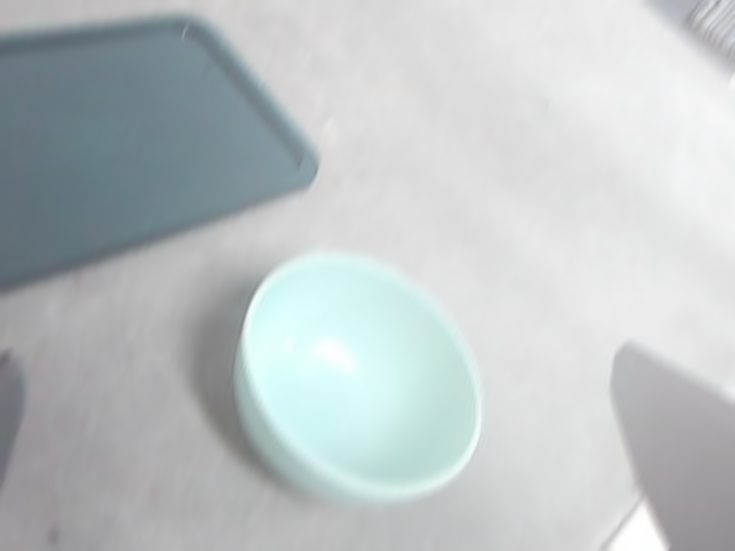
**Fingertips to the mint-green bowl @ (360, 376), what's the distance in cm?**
30.0

